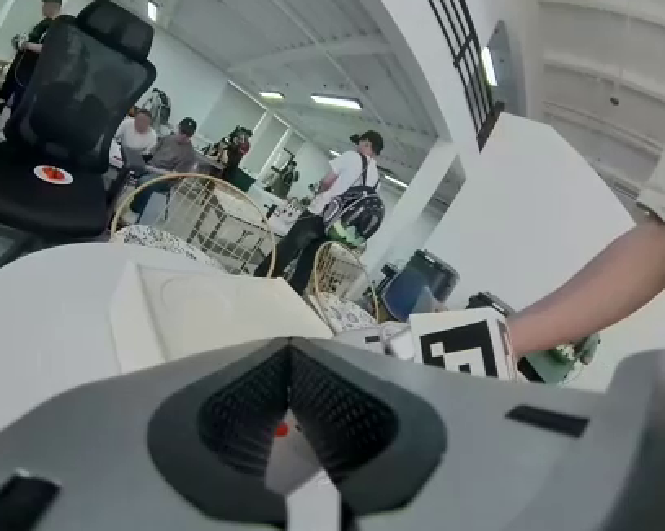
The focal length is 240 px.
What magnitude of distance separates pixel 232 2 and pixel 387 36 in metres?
2.409

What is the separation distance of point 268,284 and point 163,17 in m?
5.981

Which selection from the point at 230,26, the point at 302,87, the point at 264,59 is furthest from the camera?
the point at 302,87

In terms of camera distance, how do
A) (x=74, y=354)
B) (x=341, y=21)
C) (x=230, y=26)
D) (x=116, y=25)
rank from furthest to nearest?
(x=230, y=26)
(x=341, y=21)
(x=116, y=25)
(x=74, y=354)

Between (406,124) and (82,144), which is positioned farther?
(406,124)

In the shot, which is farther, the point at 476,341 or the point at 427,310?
the point at 427,310

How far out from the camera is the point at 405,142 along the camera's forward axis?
12.513 feet

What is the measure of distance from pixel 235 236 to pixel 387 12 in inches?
82.66

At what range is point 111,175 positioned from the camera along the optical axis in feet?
3.103

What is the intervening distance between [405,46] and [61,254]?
2.406 metres

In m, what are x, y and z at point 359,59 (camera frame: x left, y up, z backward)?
(-0.430, 2.473, -2.380)

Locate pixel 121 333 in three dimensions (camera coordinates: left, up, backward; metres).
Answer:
(0.209, -0.080, -0.197)

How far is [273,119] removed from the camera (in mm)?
5235

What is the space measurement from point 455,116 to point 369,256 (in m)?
1.974

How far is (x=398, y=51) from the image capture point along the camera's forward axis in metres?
1.610

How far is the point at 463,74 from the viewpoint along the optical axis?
2.366 m

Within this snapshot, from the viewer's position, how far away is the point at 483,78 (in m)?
2.692

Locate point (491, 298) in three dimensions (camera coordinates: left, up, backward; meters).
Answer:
(-1.621, -0.381, -2.406)

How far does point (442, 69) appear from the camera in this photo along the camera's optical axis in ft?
6.140

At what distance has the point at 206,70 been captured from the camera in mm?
3917

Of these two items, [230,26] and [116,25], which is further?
[230,26]

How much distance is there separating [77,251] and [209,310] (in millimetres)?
233

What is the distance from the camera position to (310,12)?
1.802 metres
